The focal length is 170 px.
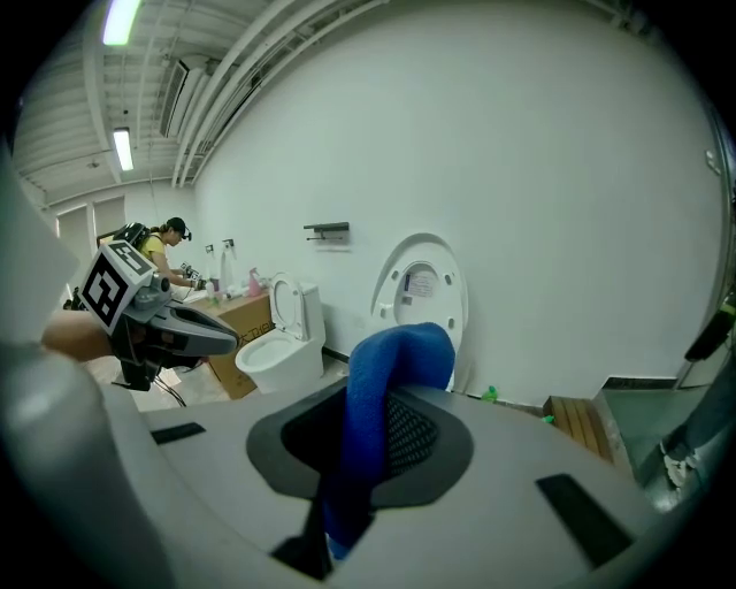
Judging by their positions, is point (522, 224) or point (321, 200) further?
point (321, 200)

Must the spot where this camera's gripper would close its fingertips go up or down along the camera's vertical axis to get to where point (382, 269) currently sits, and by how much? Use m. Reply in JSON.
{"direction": "up", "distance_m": 0.160}

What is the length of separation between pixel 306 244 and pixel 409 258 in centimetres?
79.9

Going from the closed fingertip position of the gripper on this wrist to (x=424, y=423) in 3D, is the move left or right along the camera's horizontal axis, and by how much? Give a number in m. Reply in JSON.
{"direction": "right", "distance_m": 0.031}

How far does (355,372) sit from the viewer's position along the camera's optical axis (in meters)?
0.09

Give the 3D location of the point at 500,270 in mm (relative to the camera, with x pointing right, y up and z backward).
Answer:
(607, 99, -666)

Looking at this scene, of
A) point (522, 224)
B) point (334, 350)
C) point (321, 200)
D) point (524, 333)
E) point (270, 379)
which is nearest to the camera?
point (522, 224)

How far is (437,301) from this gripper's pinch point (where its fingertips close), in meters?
0.74

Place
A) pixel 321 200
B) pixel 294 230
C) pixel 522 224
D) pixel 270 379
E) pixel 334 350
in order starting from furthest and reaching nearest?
pixel 334 350, pixel 294 230, pixel 321 200, pixel 270 379, pixel 522 224

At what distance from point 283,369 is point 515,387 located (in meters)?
1.37

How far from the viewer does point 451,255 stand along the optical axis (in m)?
0.71

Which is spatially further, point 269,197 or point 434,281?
point 269,197

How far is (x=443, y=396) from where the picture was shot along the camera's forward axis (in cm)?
7.4

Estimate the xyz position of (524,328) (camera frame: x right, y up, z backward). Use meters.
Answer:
(0.772, -0.173, -0.663)

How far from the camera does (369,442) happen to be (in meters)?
0.08

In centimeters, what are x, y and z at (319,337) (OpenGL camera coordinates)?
(-32.4, -31.0, -116.0)

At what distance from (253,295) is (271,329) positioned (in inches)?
11.78

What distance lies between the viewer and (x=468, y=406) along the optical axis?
6.1 centimetres

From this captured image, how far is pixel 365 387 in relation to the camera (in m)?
0.08

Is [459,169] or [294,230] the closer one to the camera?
[459,169]

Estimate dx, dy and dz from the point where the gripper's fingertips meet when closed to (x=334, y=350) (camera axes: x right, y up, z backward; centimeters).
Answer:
(-26.4, -43.6, -131.9)

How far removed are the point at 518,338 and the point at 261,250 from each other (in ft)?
6.90

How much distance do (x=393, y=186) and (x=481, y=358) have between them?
3.350 feet

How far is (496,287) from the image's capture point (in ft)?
2.28

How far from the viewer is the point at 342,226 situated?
94.7cm

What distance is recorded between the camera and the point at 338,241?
1.07 metres

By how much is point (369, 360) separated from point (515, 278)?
87.1cm
